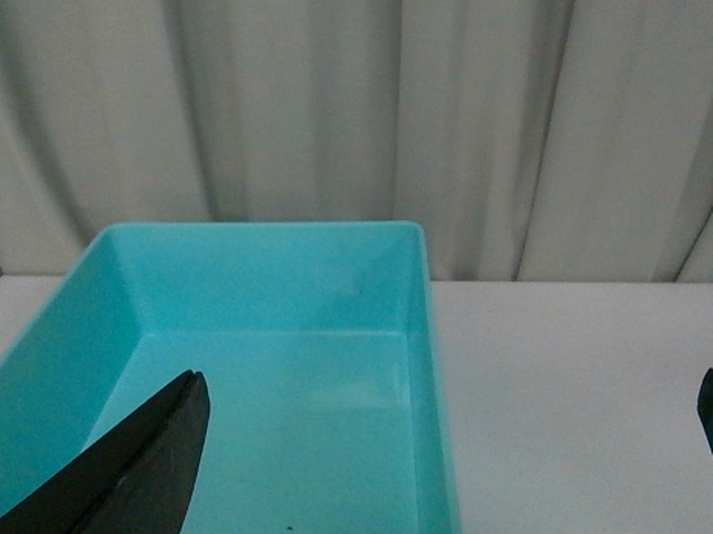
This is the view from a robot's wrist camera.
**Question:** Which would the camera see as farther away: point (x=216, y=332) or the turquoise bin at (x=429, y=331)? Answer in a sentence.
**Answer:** When point (x=216, y=332) and the turquoise bin at (x=429, y=331) are compared by camera distance, the farther is point (x=216, y=332).

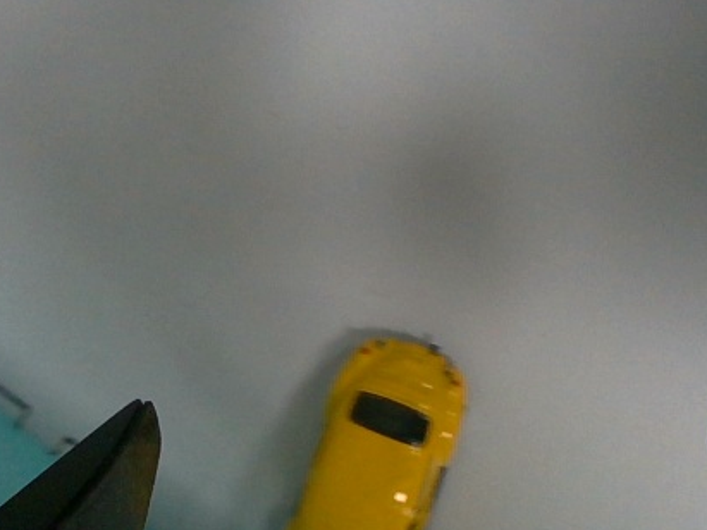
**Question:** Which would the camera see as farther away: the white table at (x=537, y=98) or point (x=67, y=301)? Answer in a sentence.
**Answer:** When the white table at (x=537, y=98) and point (x=67, y=301) are compared by camera distance, the farther is point (x=67, y=301).

